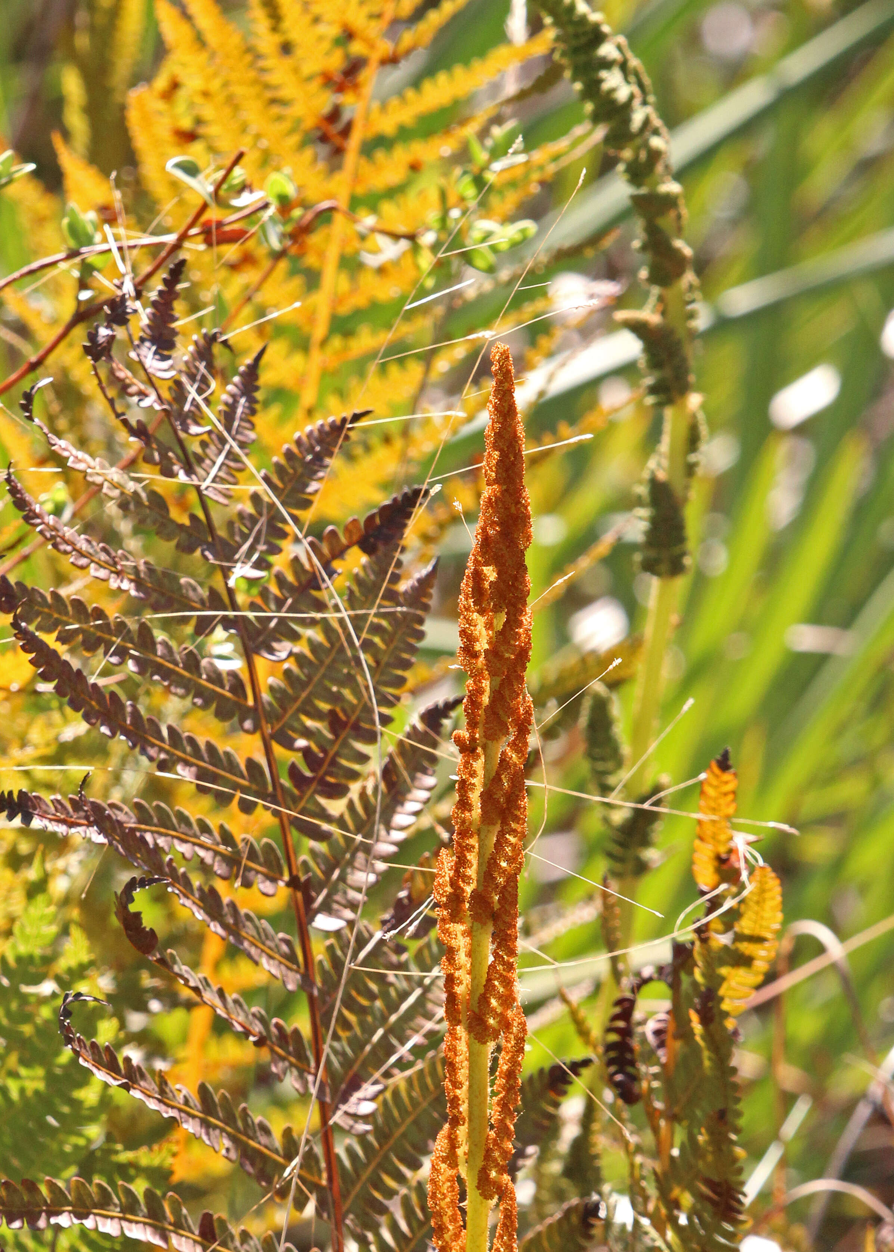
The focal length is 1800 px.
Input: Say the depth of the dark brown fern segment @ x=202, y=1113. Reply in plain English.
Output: The distance from the camera to the dark brown fern segment @ x=202, y=1113 is 0.463m.
